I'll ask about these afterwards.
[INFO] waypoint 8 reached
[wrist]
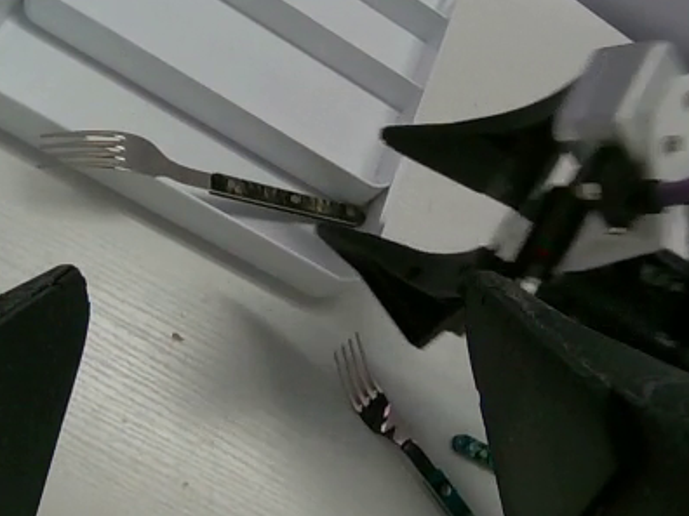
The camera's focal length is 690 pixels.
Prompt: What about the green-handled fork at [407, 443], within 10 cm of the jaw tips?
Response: No.

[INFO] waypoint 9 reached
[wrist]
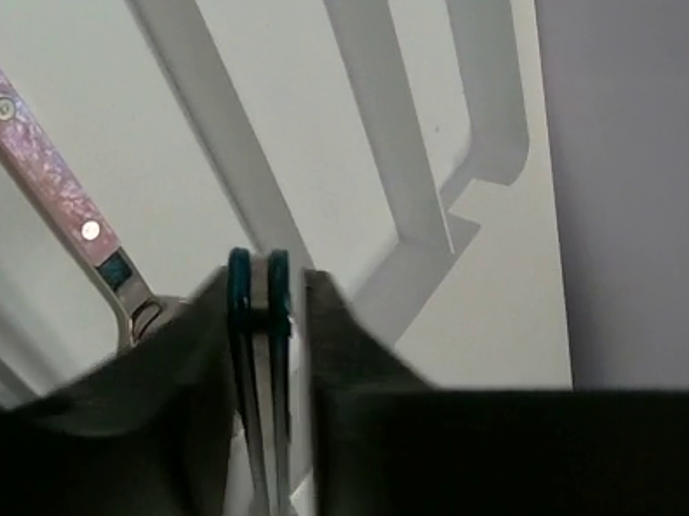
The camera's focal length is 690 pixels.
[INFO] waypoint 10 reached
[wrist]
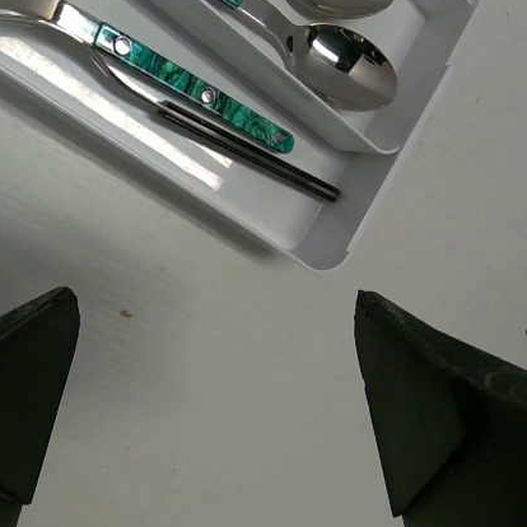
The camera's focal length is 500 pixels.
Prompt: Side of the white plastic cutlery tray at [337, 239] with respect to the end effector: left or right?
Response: Right.

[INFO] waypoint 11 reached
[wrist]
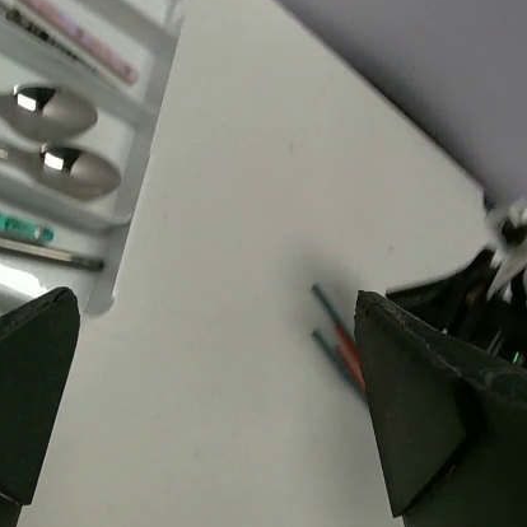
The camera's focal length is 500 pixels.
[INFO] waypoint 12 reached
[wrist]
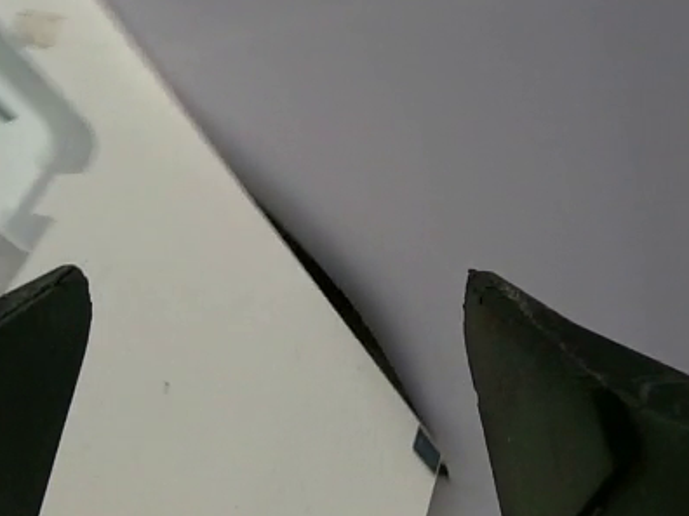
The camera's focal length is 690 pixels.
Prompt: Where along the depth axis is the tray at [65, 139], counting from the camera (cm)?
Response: 40.3 cm.

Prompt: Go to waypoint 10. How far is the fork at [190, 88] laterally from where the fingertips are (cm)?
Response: Left 1.6 cm.

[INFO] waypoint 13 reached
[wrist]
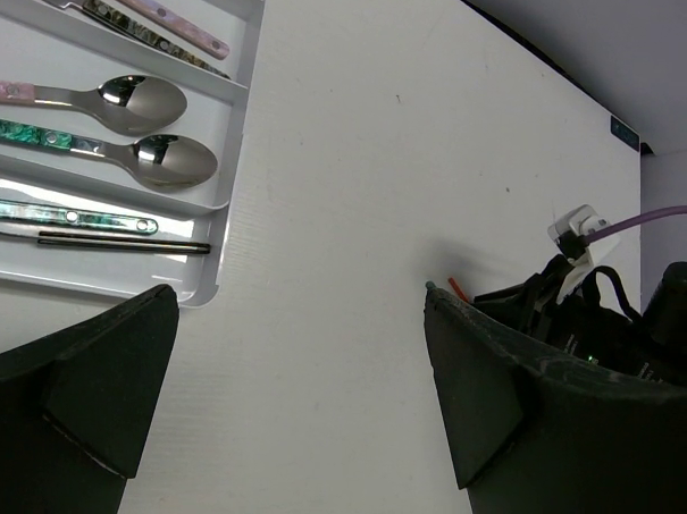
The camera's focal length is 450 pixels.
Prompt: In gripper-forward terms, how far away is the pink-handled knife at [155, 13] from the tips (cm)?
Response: 26.9 cm.

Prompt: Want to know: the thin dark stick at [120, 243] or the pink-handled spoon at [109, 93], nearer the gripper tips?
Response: The thin dark stick.

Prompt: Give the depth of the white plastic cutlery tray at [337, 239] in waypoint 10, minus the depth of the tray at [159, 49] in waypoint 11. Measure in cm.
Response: -16.9 cm.

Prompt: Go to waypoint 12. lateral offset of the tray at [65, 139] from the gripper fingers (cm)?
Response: Left 13.4 cm.

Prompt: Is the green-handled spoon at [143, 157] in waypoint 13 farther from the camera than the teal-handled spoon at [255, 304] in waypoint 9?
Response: Yes.

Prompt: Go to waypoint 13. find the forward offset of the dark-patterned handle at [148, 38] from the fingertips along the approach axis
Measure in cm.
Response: 25.0 cm.

